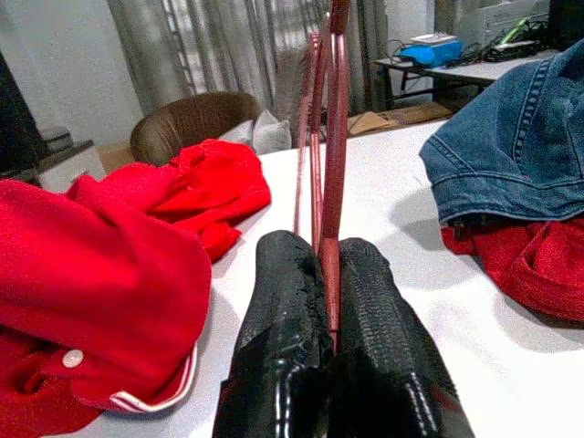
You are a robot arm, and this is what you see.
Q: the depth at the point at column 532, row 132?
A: It's 30.7 centimeters away.
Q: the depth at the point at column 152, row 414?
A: It's 22.7 centimeters away.
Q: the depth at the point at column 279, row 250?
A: It's 8.1 centimeters away.
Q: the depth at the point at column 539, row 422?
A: It's 17.6 centimeters away.
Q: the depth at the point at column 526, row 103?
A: It's 30.9 centimeters away.
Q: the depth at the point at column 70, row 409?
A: It's 22.1 centimeters away.
